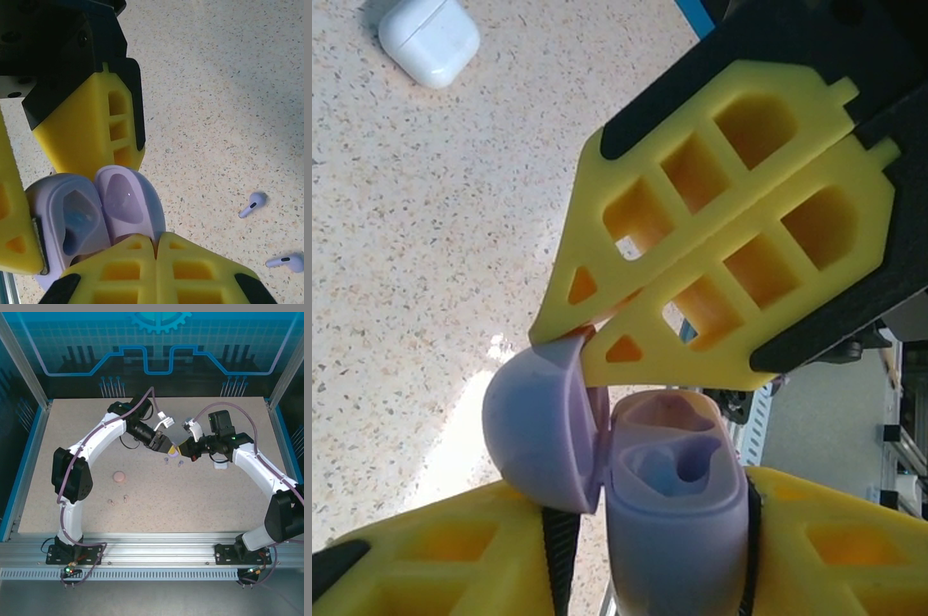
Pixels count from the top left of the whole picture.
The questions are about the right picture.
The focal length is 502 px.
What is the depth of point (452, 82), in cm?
30.7
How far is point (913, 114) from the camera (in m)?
0.072
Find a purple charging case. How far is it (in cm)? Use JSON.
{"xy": [673, 507], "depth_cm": 6.4}
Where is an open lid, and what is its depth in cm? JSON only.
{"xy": [538, 430], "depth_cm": 6.5}
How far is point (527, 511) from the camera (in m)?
0.070
